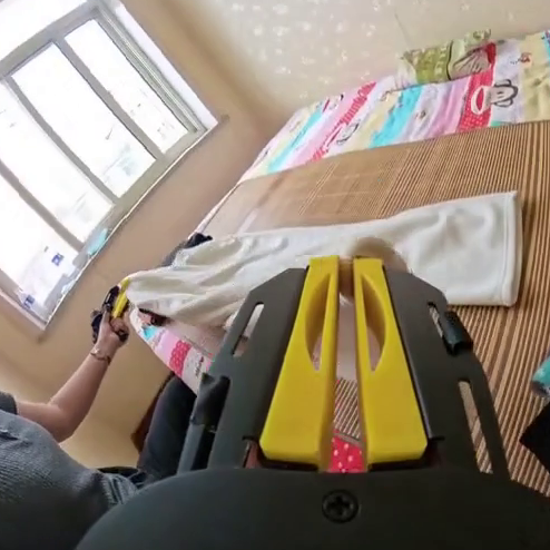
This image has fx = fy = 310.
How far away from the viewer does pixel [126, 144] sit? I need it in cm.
205 cm.
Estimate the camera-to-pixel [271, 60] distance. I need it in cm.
180 cm.
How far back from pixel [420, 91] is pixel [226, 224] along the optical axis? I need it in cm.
35 cm.
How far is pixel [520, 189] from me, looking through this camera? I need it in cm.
49 cm.
